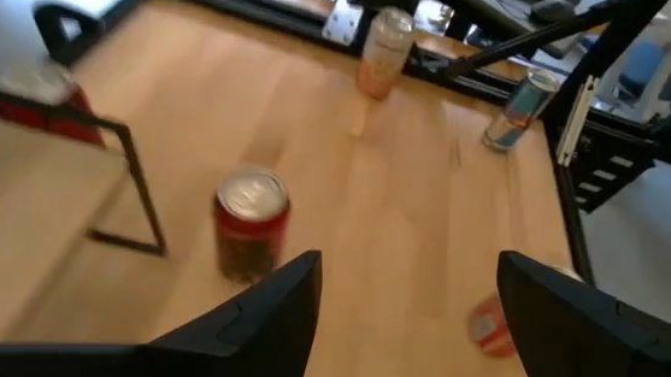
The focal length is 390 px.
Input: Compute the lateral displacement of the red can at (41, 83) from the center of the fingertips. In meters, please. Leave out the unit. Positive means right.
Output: -0.292
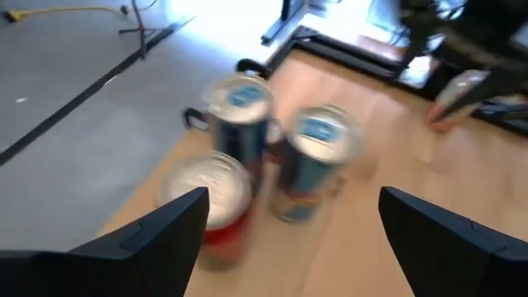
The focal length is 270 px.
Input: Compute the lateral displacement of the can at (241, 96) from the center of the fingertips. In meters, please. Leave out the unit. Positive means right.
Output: -0.029
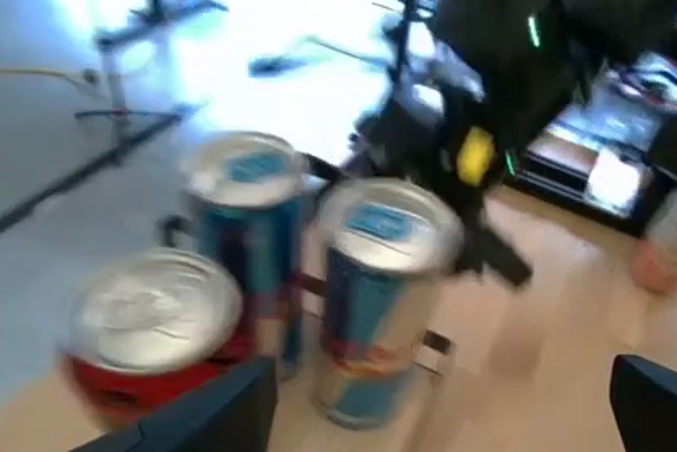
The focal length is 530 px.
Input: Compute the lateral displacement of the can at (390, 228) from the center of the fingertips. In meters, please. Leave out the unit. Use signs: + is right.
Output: -0.010
